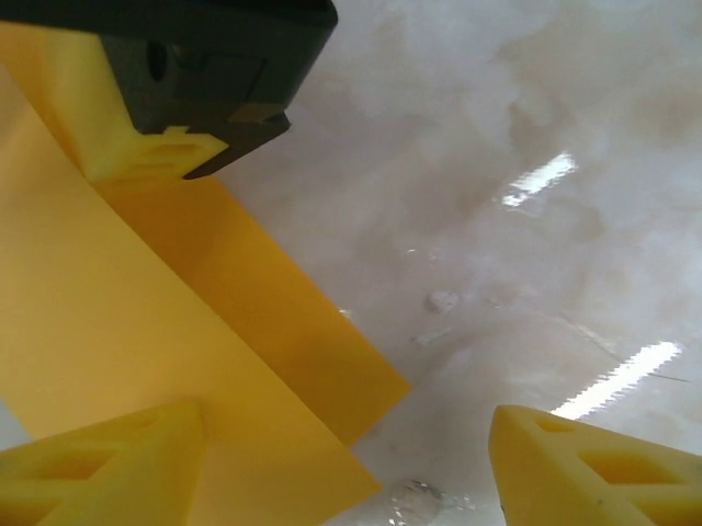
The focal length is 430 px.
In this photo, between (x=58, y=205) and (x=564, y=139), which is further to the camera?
(x=564, y=139)

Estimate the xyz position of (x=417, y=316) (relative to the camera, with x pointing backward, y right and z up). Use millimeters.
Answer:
(-123, 21, -14)

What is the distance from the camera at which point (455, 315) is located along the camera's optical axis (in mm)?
122

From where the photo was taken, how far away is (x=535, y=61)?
0.12 metres

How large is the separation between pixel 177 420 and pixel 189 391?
1.6 centimetres

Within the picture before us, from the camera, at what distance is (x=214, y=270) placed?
0.424 ft

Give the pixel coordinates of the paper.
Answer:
[132,329]

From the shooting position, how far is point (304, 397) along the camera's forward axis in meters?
0.12

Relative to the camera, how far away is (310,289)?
0.415 ft

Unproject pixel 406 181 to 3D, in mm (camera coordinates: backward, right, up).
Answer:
(-126, 18, 25)

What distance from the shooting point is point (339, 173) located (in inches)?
5.03

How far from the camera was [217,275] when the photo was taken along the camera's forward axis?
0.423 feet

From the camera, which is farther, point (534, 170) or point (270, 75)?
point (534, 170)

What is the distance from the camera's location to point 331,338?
0.12 meters

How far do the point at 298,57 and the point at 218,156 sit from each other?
3.4 centimetres

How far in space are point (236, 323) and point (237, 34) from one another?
0.09m

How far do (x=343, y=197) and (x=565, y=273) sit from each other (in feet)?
0.22

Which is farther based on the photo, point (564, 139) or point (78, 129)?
point (564, 139)
